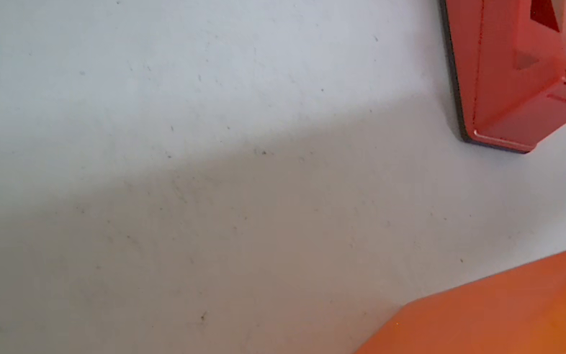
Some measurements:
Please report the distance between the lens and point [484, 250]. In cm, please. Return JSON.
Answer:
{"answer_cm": 25.2}
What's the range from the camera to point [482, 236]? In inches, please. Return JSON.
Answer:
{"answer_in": 10.0}
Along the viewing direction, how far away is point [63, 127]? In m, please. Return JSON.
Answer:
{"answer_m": 0.193}
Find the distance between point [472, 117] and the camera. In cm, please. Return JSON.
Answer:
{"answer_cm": 26.2}
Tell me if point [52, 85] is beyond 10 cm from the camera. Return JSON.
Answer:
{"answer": true}
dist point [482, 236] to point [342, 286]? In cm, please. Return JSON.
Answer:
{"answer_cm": 9.7}
